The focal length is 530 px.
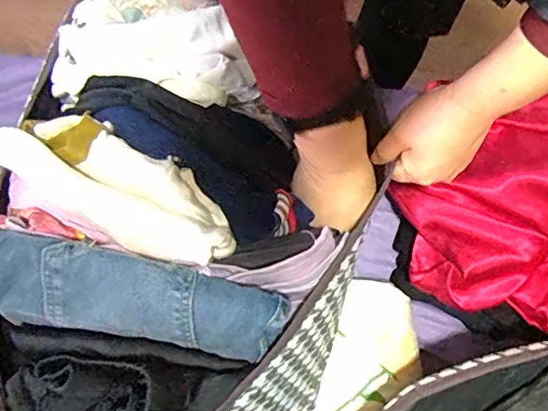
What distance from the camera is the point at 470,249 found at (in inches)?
20.78

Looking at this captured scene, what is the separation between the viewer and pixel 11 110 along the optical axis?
704mm

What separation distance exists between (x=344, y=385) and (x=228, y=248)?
0.224 meters

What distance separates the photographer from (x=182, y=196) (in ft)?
1.463

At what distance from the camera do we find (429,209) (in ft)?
1.849

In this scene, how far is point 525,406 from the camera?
0.581 meters

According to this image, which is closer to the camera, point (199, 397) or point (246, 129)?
point (199, 397)

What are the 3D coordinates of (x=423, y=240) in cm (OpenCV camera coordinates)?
(16.2, 3.8, 57.6)

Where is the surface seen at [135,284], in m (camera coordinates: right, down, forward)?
(-0.107, 0.061, 0.410)

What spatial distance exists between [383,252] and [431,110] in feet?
0.819

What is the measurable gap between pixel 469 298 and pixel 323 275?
0.627 ft

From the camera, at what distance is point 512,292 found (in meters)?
0.546

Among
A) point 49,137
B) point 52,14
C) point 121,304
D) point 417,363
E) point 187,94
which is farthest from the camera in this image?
point 52,14

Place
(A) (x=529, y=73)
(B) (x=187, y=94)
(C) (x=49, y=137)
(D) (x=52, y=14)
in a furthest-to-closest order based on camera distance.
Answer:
(D) (x=52, y=14) → (B) (x=187, y=94) → (C) (x=49, y=137) → (A) (x=529, y=73)

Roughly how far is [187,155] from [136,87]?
78mm

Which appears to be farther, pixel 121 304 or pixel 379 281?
pixel 379 281

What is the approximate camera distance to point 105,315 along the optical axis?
42.7cm

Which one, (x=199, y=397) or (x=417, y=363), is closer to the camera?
(x=199, y=397)

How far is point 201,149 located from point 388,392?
1.051ft

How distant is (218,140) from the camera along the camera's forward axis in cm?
52.1

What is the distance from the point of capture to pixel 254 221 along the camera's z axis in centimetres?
54.7

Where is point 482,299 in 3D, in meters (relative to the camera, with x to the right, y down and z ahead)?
(0.215, 0.097, 0.548)

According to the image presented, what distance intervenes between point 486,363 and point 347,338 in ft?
0.514
